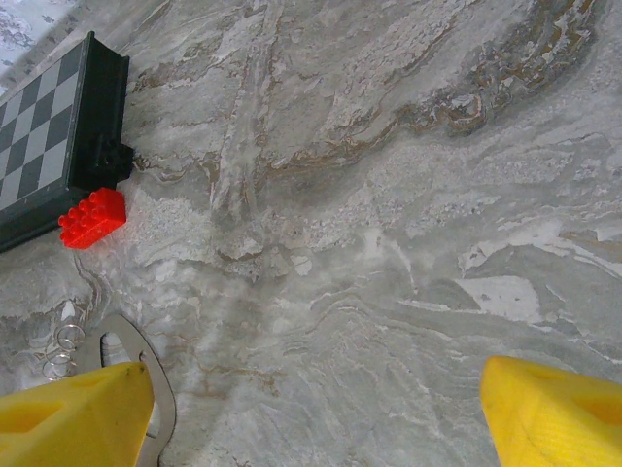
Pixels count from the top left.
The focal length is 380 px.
[request] In which direction, right or left, would the chessboard at <44, 135> travel across the frame if it were brought toward the middle?
Options: left | right
[reply] right
[request] For someone looking through this camera's viewfinder, is the chessboard at <44, 135> on their left or right?
Options: left | right
[reply] left
[request] Which way, left or right, should the red block at <91, 216> be pushed, as seen from the camera, to bring it to the middle of the picture?
Options: right | left
[reply] right
